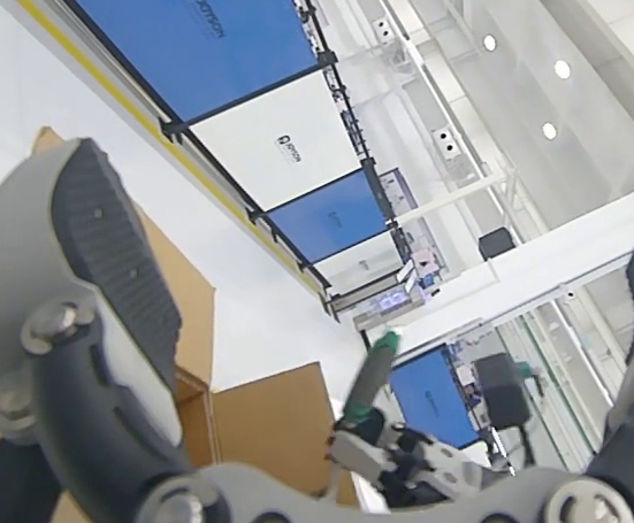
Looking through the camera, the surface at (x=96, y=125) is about two hundred fifty-four centimetres away.
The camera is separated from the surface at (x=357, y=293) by six hundred twenty-two centimetres.
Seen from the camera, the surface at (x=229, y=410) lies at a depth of sixty-three centimetres.
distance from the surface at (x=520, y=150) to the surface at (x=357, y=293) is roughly three hundred twenty-nine centimetres
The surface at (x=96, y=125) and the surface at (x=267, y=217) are two hundred twenty-one centimetres apart.
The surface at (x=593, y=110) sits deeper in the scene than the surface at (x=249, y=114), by two hundred sixty-six centimetres.
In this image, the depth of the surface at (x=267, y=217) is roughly four hundred sixty-five centimetres.
